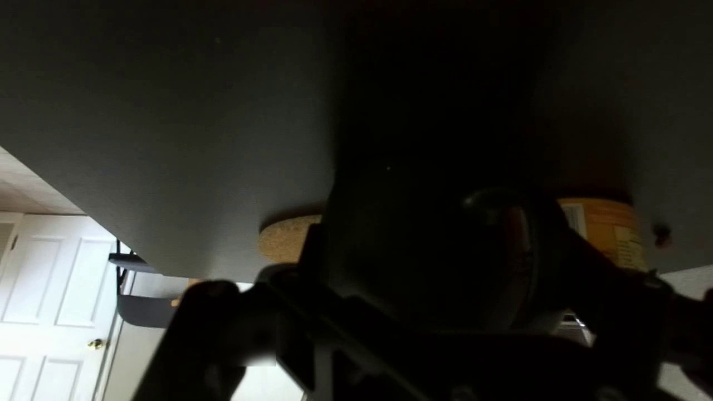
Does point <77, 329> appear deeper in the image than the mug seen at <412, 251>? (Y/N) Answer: Y
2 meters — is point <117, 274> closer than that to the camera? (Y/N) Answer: N
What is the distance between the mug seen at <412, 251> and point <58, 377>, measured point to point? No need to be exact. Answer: Approx. 3.2 meters
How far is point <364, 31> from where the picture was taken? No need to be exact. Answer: Approx. 0.1 meters
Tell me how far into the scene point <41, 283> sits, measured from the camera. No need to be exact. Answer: Approx. 2.7 meters
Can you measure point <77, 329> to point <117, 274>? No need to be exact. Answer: Approx. 0.5 meters
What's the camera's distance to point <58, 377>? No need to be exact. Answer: Approx. 2.5 meters
